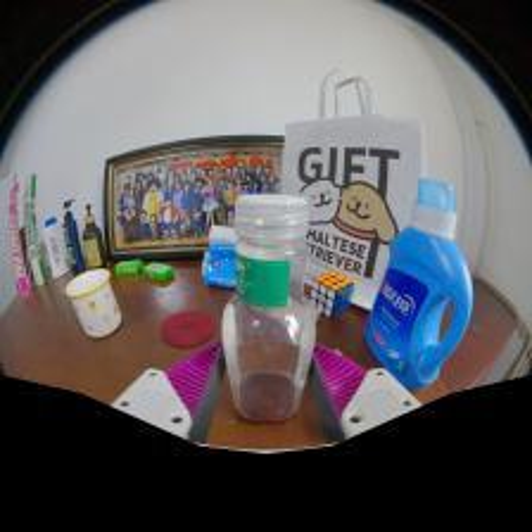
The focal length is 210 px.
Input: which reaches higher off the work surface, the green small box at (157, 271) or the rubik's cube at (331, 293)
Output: The rubik's cube
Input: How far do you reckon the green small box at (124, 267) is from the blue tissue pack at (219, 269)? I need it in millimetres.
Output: 287 mm
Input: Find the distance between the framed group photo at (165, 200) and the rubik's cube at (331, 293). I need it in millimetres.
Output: 492 mm
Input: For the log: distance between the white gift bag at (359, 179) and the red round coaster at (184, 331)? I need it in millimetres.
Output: 370 mm
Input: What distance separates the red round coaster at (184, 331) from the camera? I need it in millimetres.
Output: 291 mm
